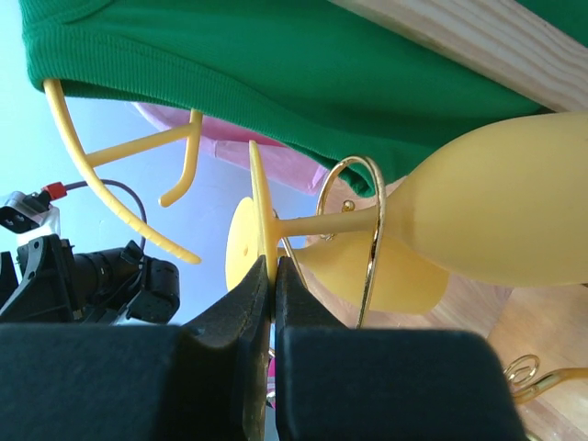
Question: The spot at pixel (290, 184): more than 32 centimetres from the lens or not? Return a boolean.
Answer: True

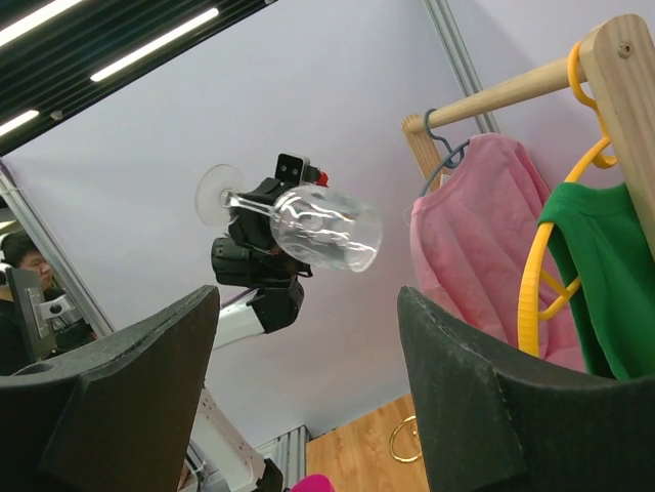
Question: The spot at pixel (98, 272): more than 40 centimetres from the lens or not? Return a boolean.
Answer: True

